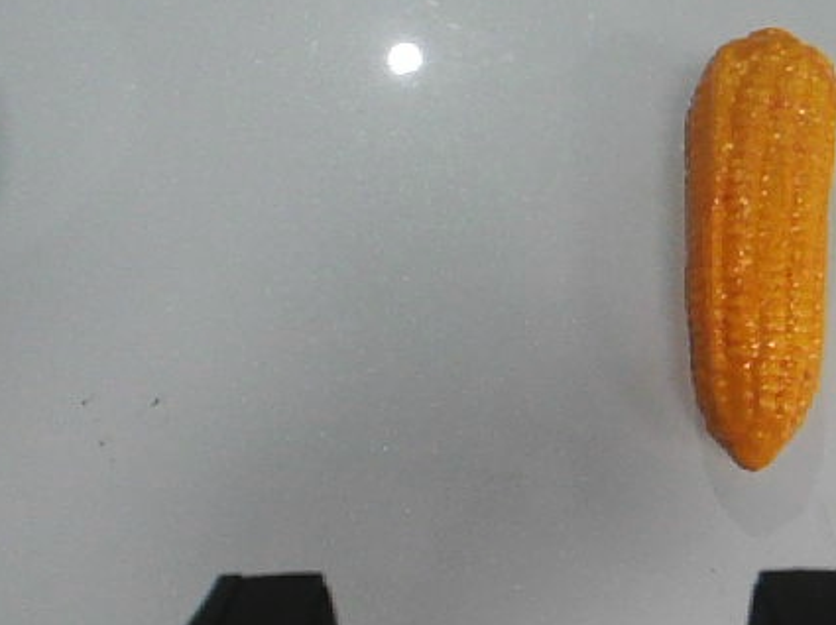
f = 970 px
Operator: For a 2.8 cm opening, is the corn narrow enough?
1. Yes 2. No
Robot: 2
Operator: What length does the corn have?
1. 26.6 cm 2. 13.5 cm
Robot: 2
